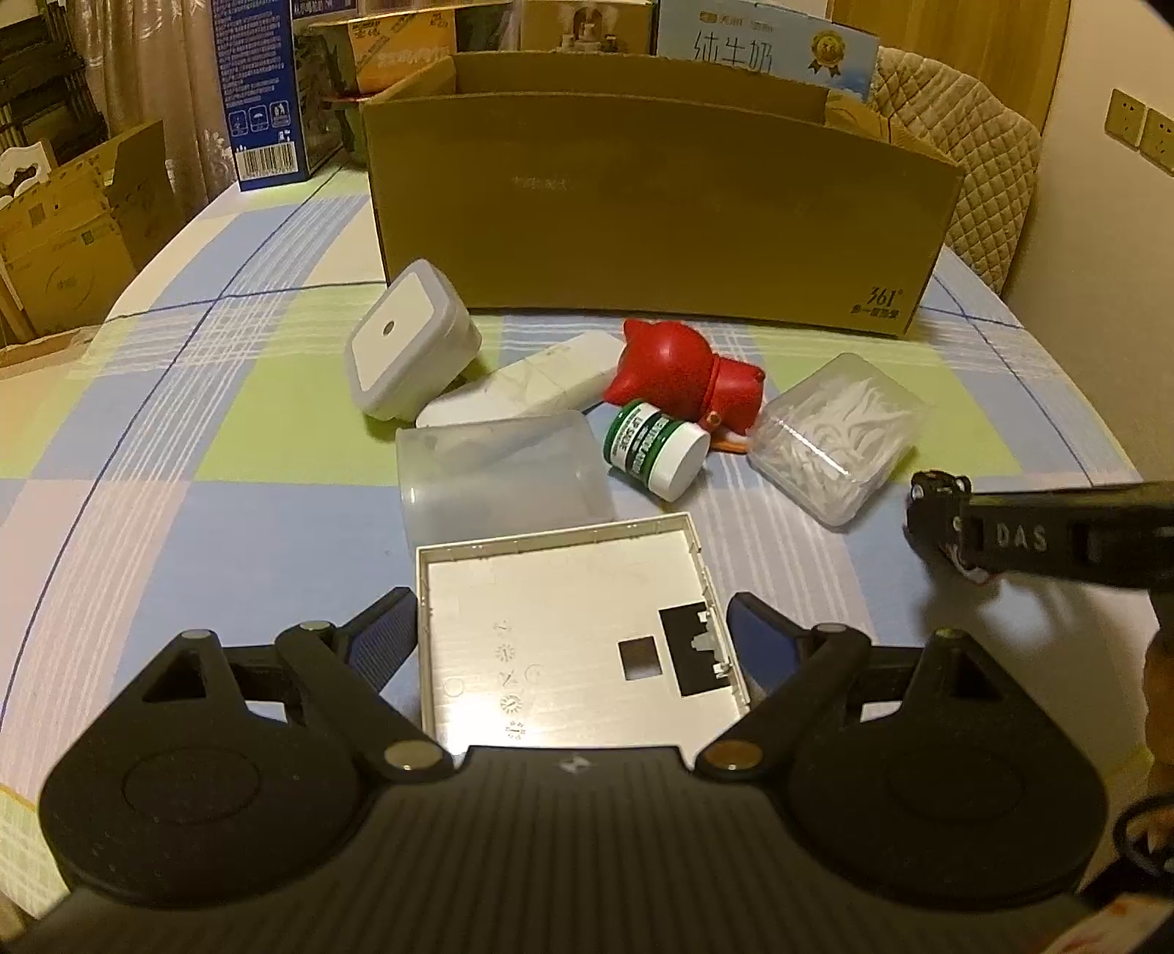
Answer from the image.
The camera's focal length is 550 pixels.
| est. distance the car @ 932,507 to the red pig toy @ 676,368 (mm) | 122 |
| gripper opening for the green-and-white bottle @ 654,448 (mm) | 38 |
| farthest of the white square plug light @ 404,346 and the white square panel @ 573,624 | white square plug light |
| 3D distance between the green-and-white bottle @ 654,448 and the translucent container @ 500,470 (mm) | 57 |
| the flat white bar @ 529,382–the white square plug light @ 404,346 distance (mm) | 58 |
